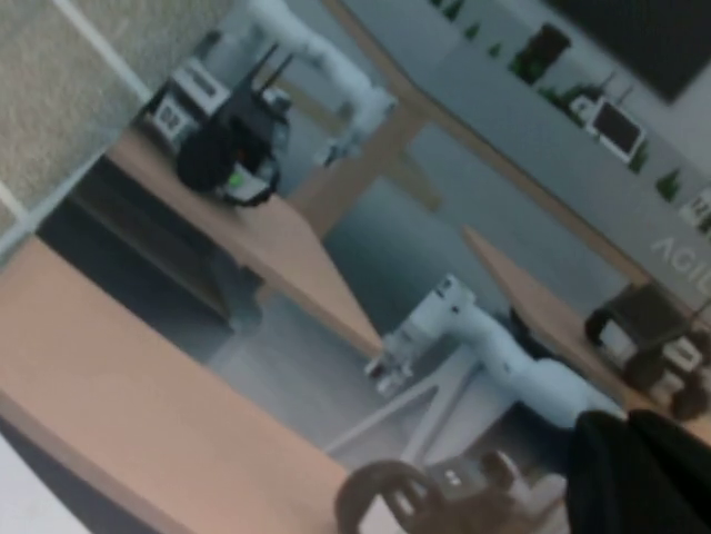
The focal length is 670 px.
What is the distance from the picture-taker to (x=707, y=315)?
0.143 meters

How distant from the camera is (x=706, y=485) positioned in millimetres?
91

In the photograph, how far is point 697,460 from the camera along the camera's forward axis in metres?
0.097

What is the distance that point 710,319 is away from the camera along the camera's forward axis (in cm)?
14.3

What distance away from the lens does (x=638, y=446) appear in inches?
3.95

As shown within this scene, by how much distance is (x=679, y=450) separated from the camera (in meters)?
0.099

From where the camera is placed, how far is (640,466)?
3.73 inches

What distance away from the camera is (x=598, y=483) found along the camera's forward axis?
10.0 centimetres
